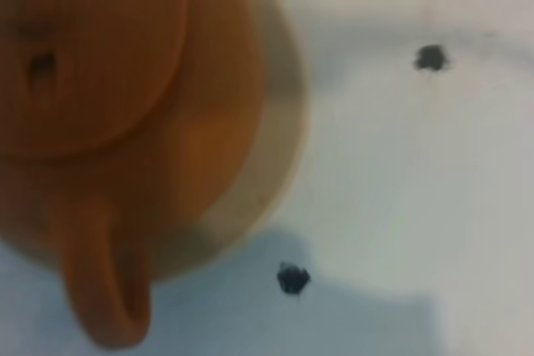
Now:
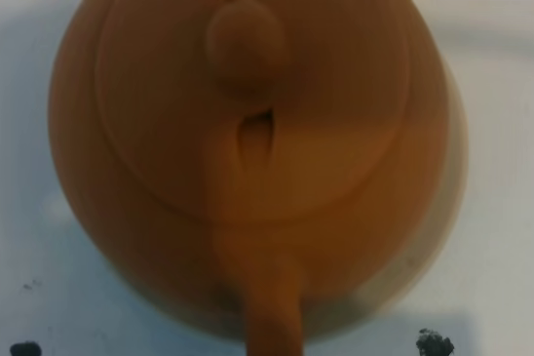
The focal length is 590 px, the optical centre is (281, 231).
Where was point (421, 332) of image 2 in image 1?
[280, 265]
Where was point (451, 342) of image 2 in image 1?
[307, 272]
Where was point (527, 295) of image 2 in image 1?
[375, 225]
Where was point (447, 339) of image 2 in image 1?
[304, 270]
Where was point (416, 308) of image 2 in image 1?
[274, 242]
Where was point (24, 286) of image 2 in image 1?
out of view
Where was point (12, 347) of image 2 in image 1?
out of view
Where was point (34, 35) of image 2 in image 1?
out of view
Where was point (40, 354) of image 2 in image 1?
out of view
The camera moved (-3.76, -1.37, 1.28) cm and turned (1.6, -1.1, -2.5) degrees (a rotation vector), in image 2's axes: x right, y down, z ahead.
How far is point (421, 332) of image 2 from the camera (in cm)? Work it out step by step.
In image 1: (280, 265)
Lens distortion: small
Without the rotation = (280, 265) rotated by (-1.6, 1.1, 2.5) degrees = (289, 282)
Shift in x = 289 − 421 = -132 px
Pixels from centre = 289 − 281 = 8 px
Depth = (focal length × move right − pixels from centre × move ahead) ÷ shift = (590 × (-3.76) − 8 × 1.28) ÷ (-132) = (-2218.4 − 10.24) ÷ (-132) = -2228.64 ÷ (-132) = 16.9 cm
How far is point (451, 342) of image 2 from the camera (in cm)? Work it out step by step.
In image 1: (307, 272)
Lens distortion: small
Without the rotation = (307, 272) rotated by (-1.6, 1.1, 2.5) degrees = (316, 290)
Shift in x = 316 − 451 = -135 px
Pixels from centre = 316 − 281 = 35 px
Depth = (focal length × move right − pixels from centre × move ahead) ÷ shift = (590 × (-3.76) − 35 × 1.28) ÷ (-135) = (-2218.4 − 44.8) ÷ (-135) = -2263.2 ÷ (-135) = 16.8 cm
